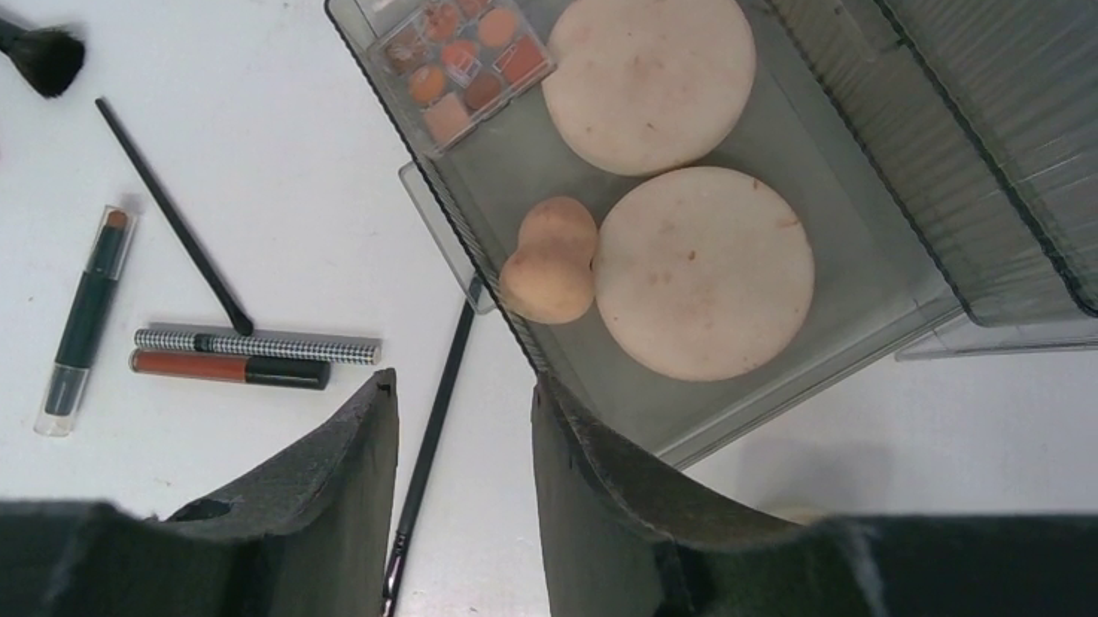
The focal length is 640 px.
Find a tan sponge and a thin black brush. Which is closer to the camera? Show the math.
Tan sponge: at (550, 261), depth: about 24.6 cm
Thin black brush: at (431, 450), depth: about 29.3 cm
Compare the depths: 24.6 < 29.3
Answer: tan sponge
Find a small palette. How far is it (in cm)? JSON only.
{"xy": [462, 52], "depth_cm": 29.1}
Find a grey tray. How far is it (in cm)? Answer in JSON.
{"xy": [805, 383], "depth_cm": 26.5}
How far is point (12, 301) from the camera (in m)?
0.352
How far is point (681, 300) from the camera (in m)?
0.260
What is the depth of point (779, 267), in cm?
25.3
